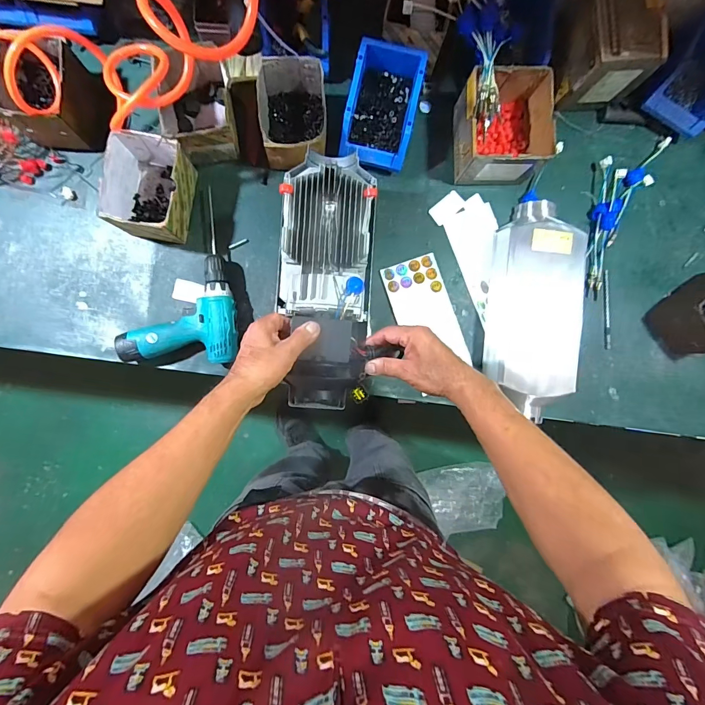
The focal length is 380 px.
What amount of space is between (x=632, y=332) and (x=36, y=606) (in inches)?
35.35

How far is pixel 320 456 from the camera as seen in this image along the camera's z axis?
3.919ft

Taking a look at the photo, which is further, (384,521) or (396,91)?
(396,91)

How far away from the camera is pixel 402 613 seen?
0.756 feet

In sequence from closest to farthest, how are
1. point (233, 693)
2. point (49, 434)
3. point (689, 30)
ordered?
1. point (233, 693)
2. point (689, 30)
3. point (49, 434)

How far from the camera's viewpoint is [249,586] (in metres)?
0.26

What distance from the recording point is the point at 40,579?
0.27 metres

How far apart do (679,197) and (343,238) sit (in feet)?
2.18

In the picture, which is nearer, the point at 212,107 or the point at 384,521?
the point at 384,521

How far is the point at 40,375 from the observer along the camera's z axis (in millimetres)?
1338

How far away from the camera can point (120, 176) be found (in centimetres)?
61.5

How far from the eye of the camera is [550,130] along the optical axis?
618 millimetres

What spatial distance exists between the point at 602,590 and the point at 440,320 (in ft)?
1.49

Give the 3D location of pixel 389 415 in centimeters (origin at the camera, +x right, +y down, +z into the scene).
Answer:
(13.5, 23.4, 142.6)

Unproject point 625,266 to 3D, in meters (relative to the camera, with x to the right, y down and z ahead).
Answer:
(0.503, -0.161, 0.717)

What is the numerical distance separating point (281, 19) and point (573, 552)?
0.89 metres

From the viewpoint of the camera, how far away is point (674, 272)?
28.58 inches

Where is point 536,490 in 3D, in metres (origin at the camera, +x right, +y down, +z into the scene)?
(0.179, 0.134, 0.380)

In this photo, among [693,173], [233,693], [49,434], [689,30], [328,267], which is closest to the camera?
[233,693]

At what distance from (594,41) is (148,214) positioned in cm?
78.6

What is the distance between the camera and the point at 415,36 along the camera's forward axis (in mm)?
609

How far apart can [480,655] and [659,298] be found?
2.507ft

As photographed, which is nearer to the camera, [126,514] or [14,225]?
[126,514]
